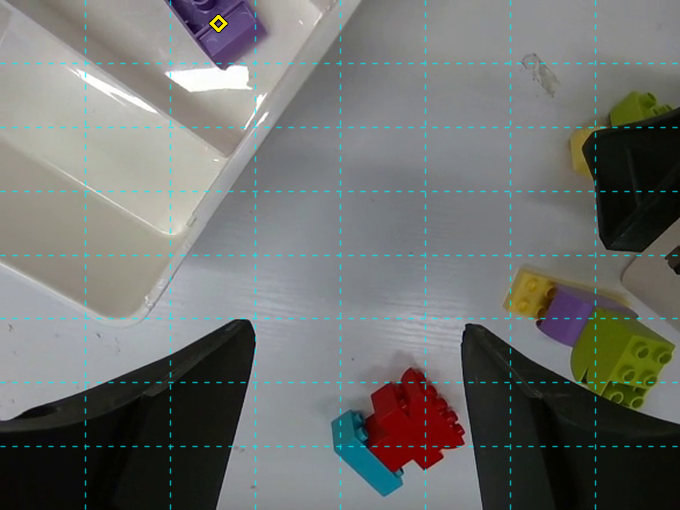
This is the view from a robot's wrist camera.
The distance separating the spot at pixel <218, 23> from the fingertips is 177 mm.
